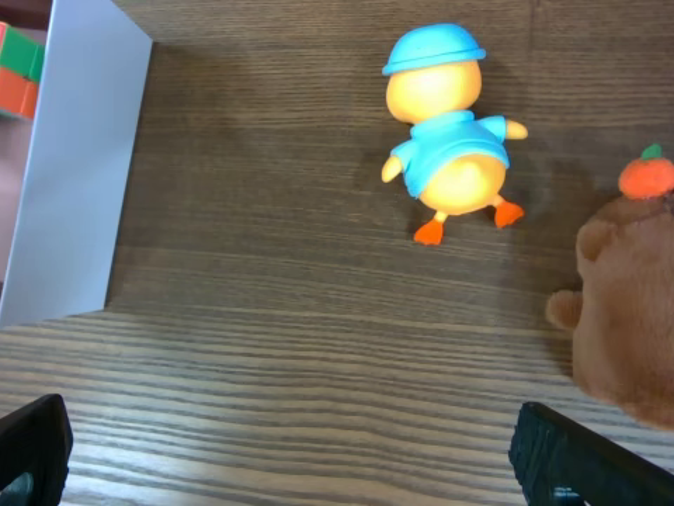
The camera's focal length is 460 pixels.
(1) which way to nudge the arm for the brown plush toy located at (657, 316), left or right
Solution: right
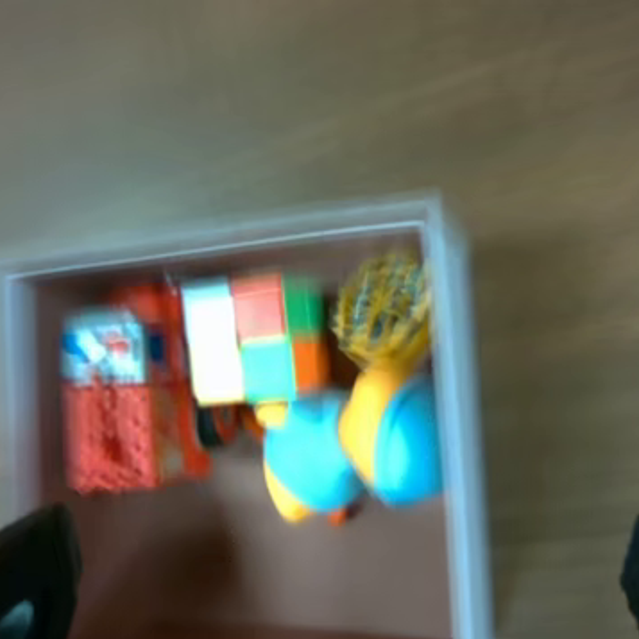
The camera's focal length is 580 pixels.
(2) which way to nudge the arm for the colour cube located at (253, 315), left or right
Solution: left
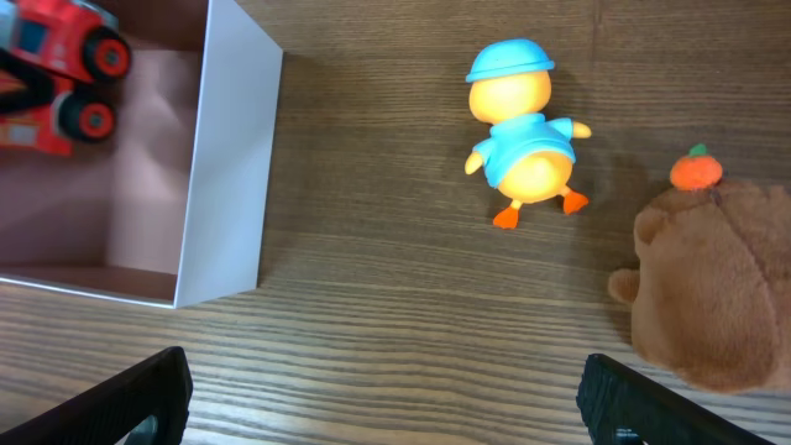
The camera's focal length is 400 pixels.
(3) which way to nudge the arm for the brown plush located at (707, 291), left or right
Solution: right
